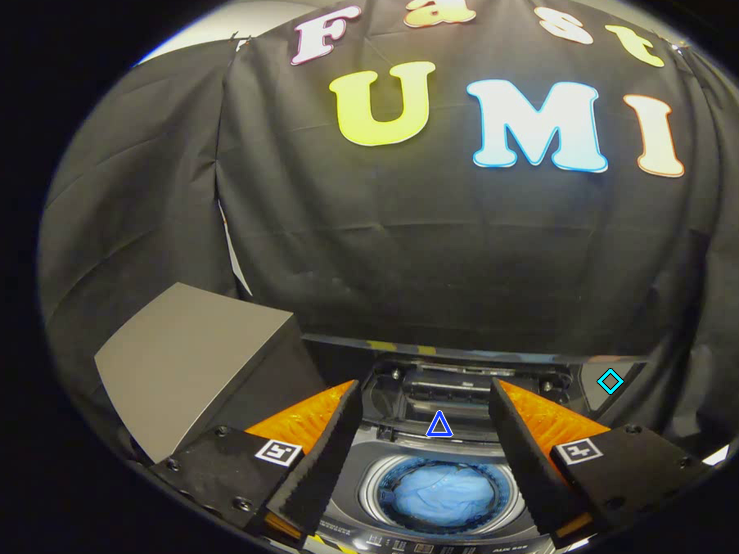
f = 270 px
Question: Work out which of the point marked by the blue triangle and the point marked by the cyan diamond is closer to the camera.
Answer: When the point marked by the blue triangle and the point marked by the cyan diamond are compared by distance to the camera, the closer is the point marked by the cyan diamond.

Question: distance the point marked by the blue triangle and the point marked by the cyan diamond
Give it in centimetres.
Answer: Straight-line distance, the point marked by the blue triangle to the point marked by the cyan diamond: 22.8 cm.

